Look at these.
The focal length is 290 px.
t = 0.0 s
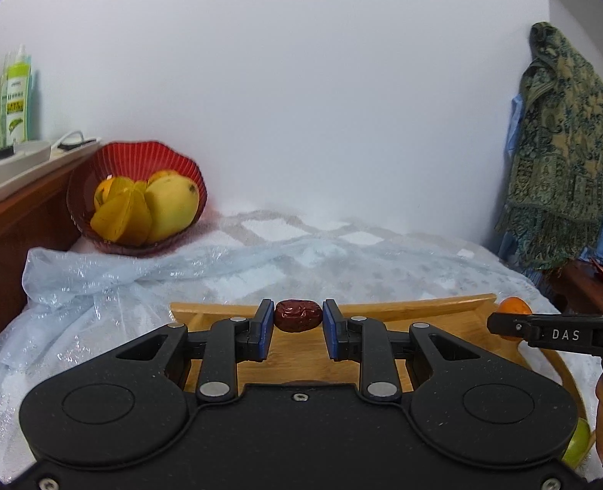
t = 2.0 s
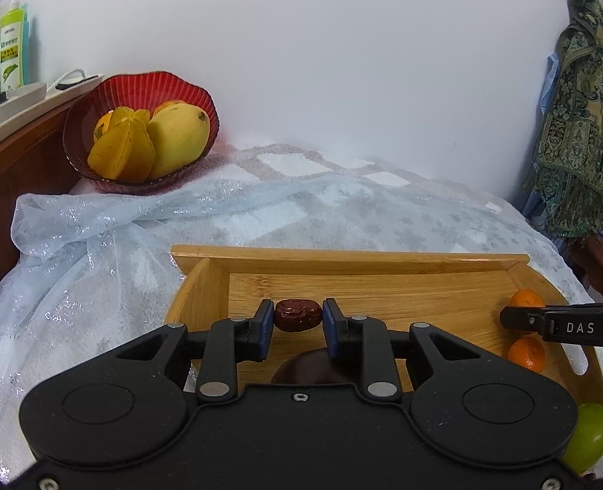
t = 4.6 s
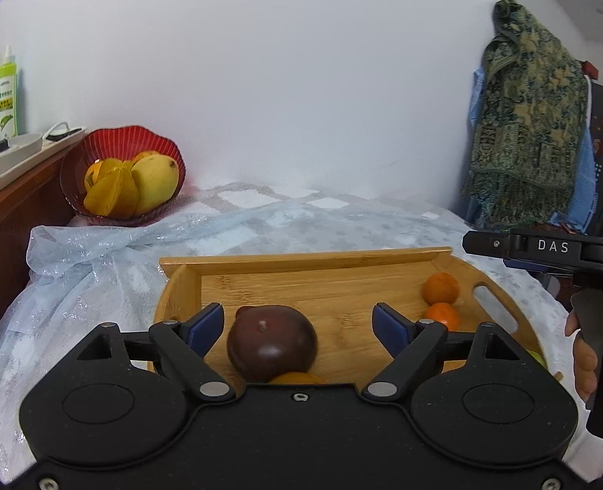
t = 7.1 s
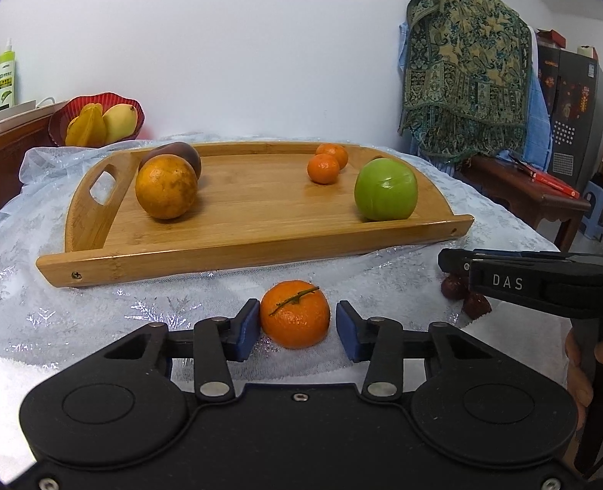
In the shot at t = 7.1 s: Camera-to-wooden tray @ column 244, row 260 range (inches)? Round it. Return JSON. {"estimate_in": 7}
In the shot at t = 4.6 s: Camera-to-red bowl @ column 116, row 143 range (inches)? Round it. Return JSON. {"estimate_in": 16}
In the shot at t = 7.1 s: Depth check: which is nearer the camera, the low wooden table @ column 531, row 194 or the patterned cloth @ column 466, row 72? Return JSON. {"estimate": "low wooden table"}
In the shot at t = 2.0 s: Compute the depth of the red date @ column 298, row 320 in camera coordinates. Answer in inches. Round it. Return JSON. {"estimate_in": 6}
